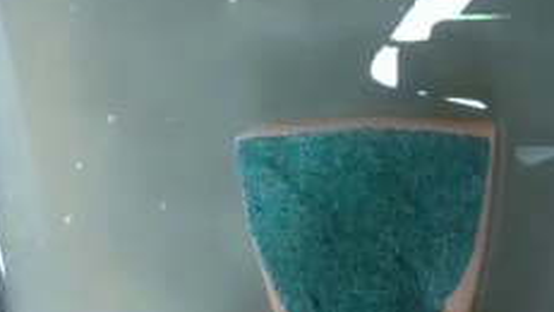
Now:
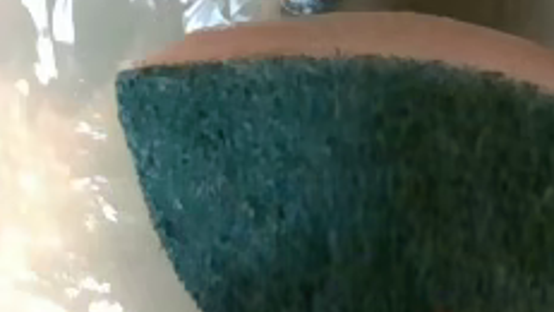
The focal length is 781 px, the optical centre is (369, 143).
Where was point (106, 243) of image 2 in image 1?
out of view
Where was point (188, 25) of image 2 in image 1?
hidden
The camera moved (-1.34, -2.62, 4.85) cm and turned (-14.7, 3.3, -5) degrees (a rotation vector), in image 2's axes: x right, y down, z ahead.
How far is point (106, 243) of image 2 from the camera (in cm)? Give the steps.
Match in image 1: out of view, so can't triangulate
Depth by eye ≈ 14.9 cm
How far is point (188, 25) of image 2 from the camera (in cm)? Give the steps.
Match in image 1: hidden, so can't triangulate
Depth by eye ≈ 13.4 cm
